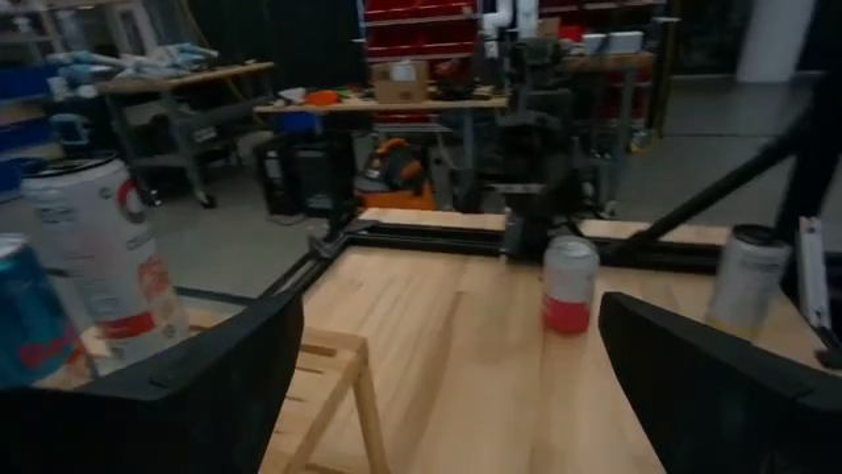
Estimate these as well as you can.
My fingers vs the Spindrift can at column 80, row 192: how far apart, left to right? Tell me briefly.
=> I'd say 22.6 cm to the left.
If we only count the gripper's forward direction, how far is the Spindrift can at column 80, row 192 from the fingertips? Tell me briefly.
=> Approx. 16.2 cm.
